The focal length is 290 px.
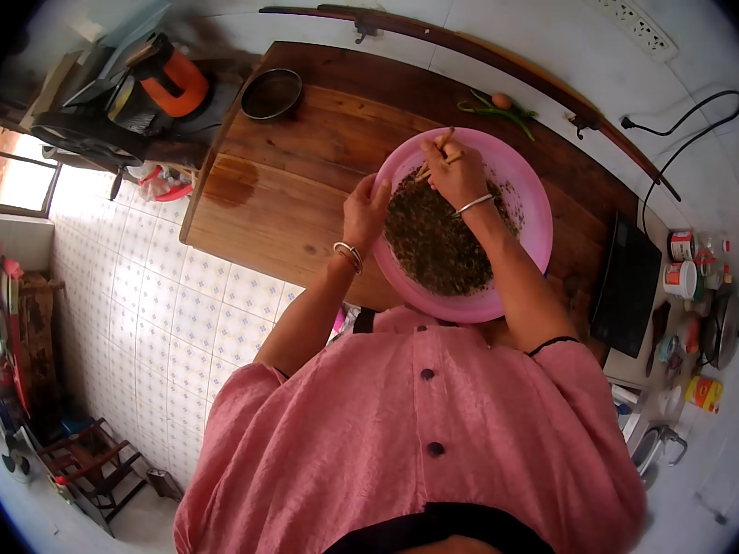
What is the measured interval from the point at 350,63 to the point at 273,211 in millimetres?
434

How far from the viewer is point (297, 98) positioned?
1.813 ft

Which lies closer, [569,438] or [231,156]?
[569,438]

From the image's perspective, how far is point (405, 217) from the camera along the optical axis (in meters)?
0.522

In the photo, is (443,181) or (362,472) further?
(443,181)

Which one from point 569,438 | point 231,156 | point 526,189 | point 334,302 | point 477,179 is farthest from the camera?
point 231,156

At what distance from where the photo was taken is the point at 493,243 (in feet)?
1.059

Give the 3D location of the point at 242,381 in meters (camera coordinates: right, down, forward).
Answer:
(-0.146, 0.119, 0.289)

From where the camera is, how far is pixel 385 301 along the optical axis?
0.583 m

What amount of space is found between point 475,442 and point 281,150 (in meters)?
0.624

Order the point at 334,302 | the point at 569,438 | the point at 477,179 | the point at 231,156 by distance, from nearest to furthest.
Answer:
the point at 569,438, the point at 477,179, the point at 334,302, the point at 231,156

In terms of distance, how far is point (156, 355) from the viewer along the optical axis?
4.492 ft

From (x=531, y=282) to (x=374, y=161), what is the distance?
40.9cm

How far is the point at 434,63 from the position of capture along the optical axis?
539mm

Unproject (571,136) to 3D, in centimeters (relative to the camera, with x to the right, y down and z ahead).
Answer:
(54.7, -39.0, 56.2)

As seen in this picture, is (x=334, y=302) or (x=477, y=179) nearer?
(x=477, y=179)

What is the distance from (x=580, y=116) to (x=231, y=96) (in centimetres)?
93.6

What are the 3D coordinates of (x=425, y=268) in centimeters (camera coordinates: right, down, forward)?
(10.5, -1.6, 53.3)

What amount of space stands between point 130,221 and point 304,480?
195.2cm

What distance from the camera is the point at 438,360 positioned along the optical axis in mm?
269

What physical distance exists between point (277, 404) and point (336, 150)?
508 millimetres

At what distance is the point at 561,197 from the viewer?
1.882ft

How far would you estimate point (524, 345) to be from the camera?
311 millimetres
